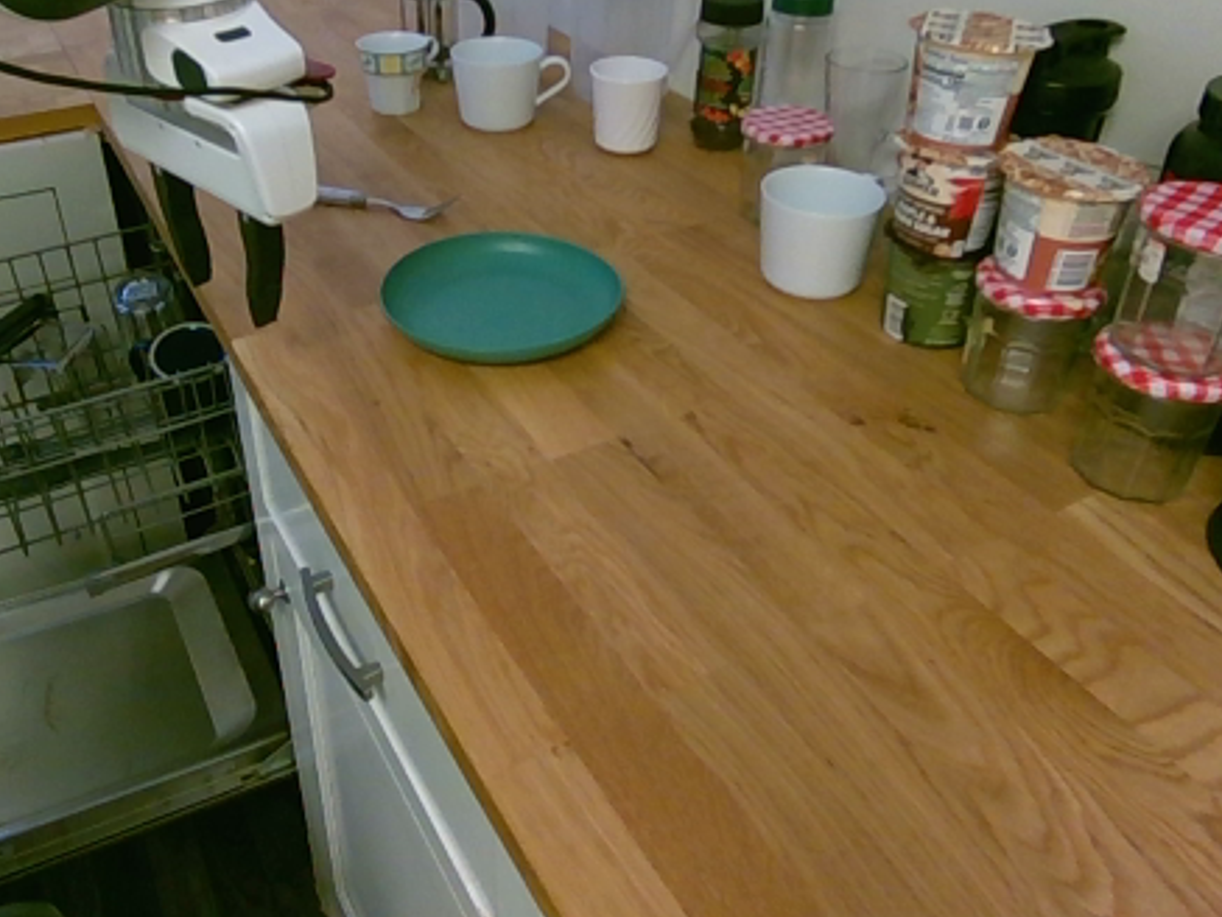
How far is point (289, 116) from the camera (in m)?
0.649
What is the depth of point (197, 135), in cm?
68.7
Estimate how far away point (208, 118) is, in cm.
67.3
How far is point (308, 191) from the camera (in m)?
0.671
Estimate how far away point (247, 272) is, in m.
0.728
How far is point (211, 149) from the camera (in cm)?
68.1
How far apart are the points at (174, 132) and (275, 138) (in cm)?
10.5
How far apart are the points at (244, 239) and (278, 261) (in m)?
0.029
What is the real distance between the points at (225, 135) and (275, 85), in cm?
5.1
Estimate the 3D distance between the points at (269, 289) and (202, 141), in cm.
11.0
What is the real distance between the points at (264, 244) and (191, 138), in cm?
8.1
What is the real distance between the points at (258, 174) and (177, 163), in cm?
10.9
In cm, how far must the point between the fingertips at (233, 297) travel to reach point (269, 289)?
5.9
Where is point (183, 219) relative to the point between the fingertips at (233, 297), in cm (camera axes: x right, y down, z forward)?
-3.4, -5.6, -0.9
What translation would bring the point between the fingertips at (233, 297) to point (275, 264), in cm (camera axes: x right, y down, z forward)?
4.3, -2.0, -5.4
